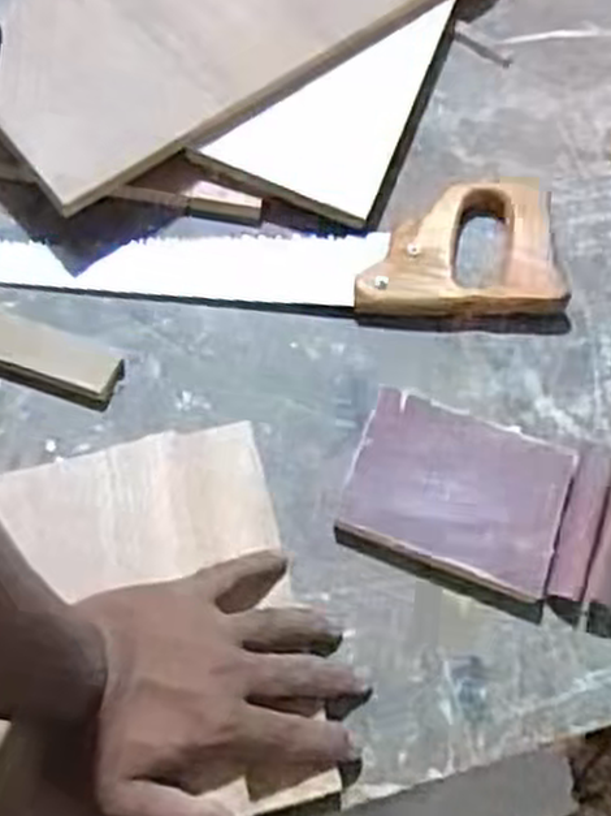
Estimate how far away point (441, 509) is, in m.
0.605
